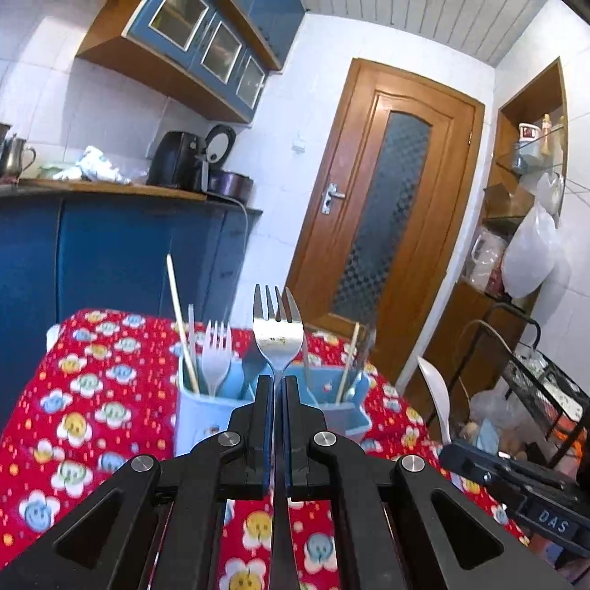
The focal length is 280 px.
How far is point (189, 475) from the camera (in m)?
0.063
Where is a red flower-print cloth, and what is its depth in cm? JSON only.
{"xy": [98, 402], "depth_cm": 25.9}
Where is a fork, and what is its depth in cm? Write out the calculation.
Location: (218, 351)
Endpoints: (201, 357), (230, 361)
Span in pixels = √((230 - 201)² + (361 - 357)²) = 29 px
True span ≈ 2.6 cm
Distance = focal length · true span / span in pixels = 280 · 2.6 / 29 = 25.1 cm
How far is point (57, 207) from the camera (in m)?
0.440
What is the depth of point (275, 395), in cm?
11.7
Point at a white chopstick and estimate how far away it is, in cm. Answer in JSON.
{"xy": [178, 316], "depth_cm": 23.6}
